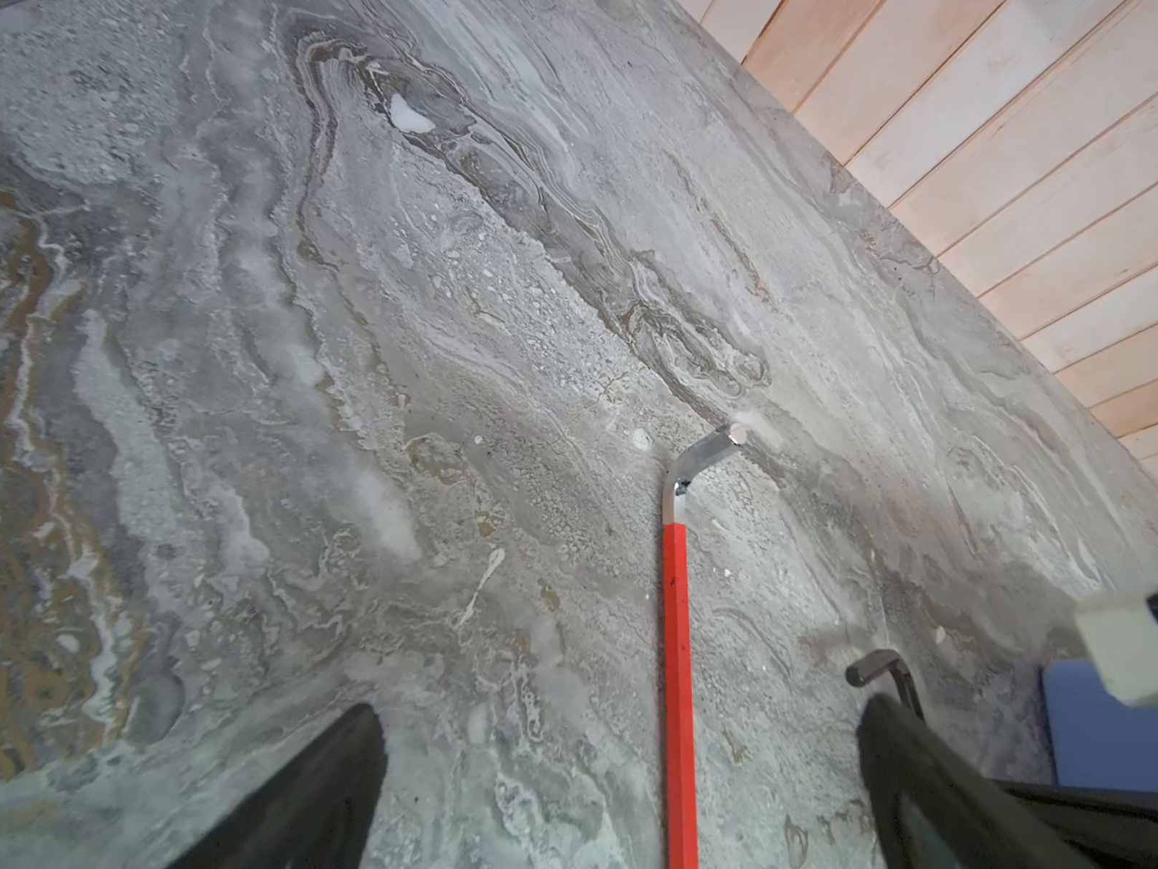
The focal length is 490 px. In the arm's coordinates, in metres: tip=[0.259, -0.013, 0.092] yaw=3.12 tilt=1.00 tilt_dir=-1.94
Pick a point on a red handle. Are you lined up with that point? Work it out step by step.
Red handle: pixel (674, 532)
Going straight down, the gripper lands at: (495, 719)
Offset right in the image ≈ 0.069 m
Offset up in the image ≈ 0.065 m
Image right, in the arm's axes = (cos(yaw), sin(yaw)) = (cos(3.12), sin(3.12)) = (-1.000, 0.022)
Image up, in the arm's axes = (-sin(yaw), cos(yaw)) = (-0.022, -1.000)
Move = offset right · image right + offset up · image up = 0.069 · (-1.000, 0.022) + 0.065 · (-0.022, -1.000) = (-0.070, -0.063) m
New position = tip + move = (0.259, -0.013) + (-0.070, -0.063) = (0.189, -0.076) m
Distance to move = √((-0.070)² + (-0.063)²) = 0.094 m
Lined up (within 0.02 m)? 0.094 ≥ 0.02, so no
